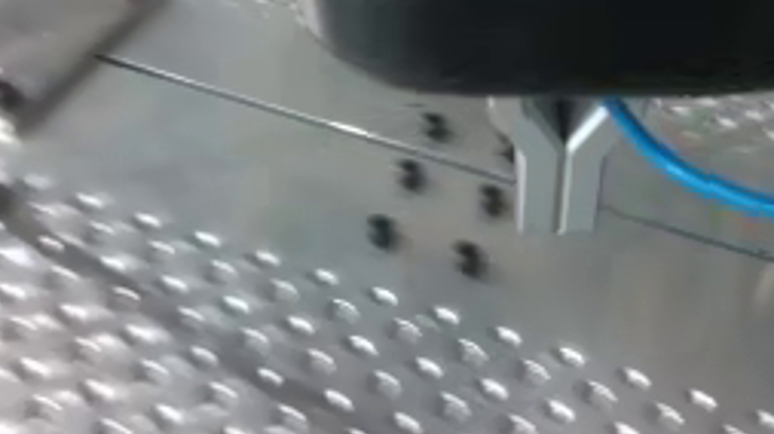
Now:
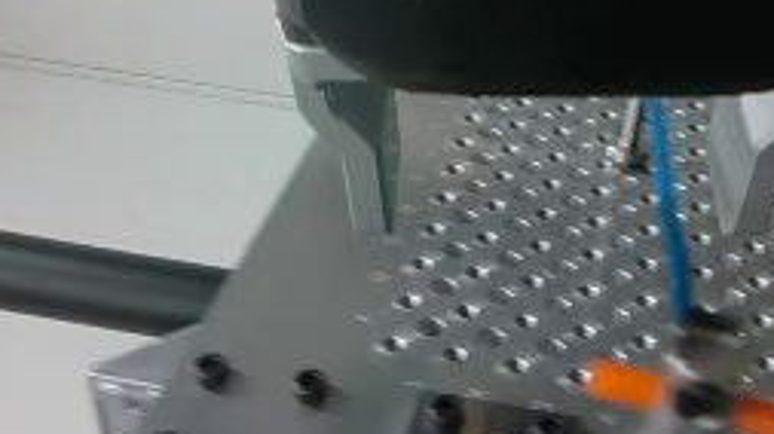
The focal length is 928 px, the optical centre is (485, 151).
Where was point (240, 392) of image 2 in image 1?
out of view
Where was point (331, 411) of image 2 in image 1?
out of view
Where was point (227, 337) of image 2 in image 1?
out of view
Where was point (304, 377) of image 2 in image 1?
out of view
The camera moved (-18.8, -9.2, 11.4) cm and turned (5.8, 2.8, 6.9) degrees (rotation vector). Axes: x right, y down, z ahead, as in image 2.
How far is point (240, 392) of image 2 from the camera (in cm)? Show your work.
Same point in image 1: out of view, so can't triangulate
Depth ≈ 27.7 cm
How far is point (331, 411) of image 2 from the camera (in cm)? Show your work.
Same point in image 1: out of view, so can't triangulate
Depth ≈ 27.4 cm
